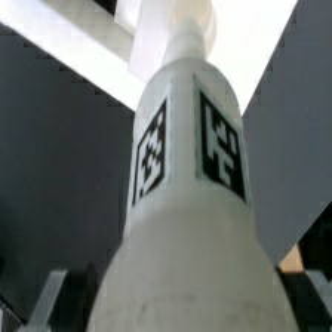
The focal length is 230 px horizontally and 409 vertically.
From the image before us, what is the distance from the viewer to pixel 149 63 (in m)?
0.141

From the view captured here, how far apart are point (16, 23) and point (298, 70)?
8.60 inches

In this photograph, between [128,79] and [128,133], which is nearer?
[128,79]

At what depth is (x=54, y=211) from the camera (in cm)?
27.6

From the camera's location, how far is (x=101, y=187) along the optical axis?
260mm

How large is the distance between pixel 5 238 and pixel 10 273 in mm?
46

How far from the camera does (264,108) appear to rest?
0.217 m

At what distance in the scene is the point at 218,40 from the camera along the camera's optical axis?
0.523ft

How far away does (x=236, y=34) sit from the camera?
158 mm

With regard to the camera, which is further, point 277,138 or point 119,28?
point 277,138

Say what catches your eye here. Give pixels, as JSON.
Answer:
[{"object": "bulb", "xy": [185, 178]}]

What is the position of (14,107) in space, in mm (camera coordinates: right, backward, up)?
(-146, -221, 30)

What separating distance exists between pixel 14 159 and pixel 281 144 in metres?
0.274

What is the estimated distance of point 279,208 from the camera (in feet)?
0.878

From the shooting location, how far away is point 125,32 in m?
0.184

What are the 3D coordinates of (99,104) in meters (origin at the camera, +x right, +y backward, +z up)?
(-0.064, -0.218, 0.031)

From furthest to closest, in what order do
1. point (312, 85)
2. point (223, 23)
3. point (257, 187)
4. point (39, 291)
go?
point (39, 291) → point (257, 187) → point (312, 85) → point (223, 23)

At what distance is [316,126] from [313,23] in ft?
0.205
